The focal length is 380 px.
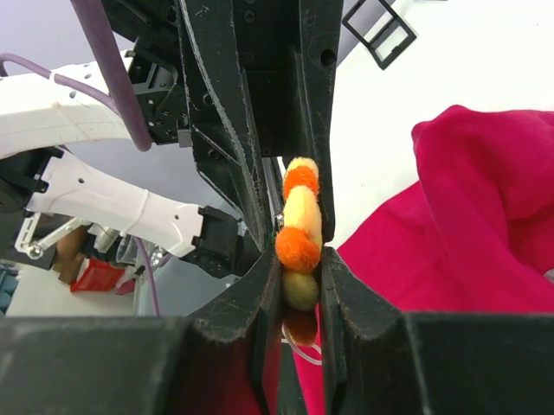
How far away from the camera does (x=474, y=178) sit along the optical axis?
0.28 meters

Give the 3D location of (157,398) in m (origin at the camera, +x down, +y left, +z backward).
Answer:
(0.015, 0.010, -0.031)

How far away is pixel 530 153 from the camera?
27.5 cm

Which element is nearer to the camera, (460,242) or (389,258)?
(460,242)

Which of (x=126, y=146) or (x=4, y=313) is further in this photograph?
(x=4, y=313)

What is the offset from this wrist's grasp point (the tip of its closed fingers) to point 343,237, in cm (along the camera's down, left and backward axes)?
(2.3, -8.3, -36.7)

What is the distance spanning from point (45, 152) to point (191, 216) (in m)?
0.18

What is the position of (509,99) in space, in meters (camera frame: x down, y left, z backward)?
(-0.117, -0.253, -0.385)

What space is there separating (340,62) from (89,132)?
50.6cm

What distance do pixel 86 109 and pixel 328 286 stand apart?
293 mm

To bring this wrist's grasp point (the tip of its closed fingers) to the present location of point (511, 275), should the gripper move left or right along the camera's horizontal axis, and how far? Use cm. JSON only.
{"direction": "right", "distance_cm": 15.6}

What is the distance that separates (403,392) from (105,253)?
1616 mm

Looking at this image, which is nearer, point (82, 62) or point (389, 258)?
point (389, 258)

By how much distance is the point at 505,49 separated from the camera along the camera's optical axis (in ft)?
1.35

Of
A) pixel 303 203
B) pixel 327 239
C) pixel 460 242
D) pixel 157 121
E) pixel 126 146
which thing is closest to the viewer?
pixel 303 203

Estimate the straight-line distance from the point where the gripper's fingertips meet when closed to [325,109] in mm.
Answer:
64

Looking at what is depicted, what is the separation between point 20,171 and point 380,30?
55.0 cm

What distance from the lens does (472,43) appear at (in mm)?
456

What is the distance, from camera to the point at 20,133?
0.35 meters

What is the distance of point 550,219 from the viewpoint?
30.2cm

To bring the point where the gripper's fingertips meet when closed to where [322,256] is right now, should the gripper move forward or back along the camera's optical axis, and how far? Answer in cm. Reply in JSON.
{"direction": "back", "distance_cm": 2.5}

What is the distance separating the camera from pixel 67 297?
102.14 inches

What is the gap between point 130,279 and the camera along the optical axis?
2.67 metres

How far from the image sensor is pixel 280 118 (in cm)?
19.4

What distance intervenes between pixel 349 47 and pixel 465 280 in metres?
0.54

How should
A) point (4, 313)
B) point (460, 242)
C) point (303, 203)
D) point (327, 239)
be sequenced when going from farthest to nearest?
point (4, 313) > point (460, 242) > point (327, 239) > point (303, 203)

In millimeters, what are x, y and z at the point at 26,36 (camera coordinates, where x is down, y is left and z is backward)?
(-261, 380, -601)
